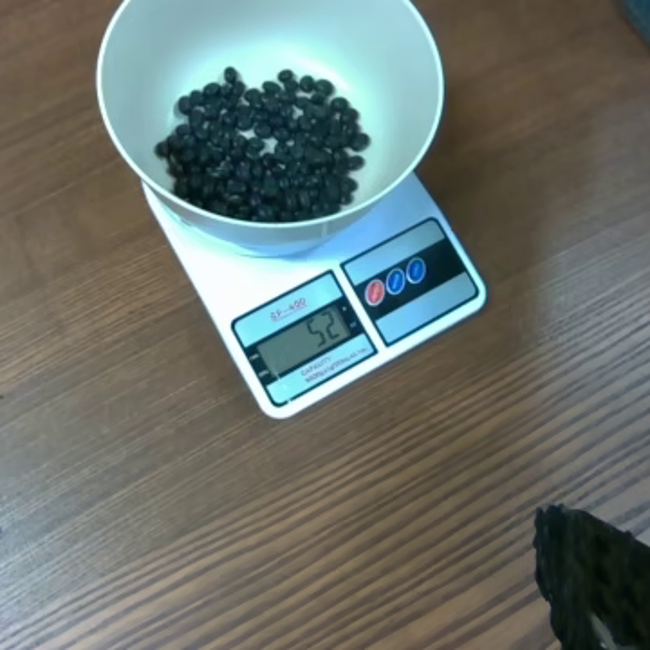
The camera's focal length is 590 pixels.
**Determine the displacement, expressed in the gripper frame, that brings the fingertips to the bowl at (356, 44). A rough figure will do. Answer in a sentence.**
The move is 0.04 m right, 0.07 m up and 0.30 m forward.

**how far forward must the claw go to be level with the scale at (327, 309)
A rough figure will do. Tell me briefly.**
About 0.24 m.

**Estimate how far the scale at (327, 309) sits to the left or right of the gripper tips. A rough figure will do. Tell me briefly.**
Looks like 0.03 m right.

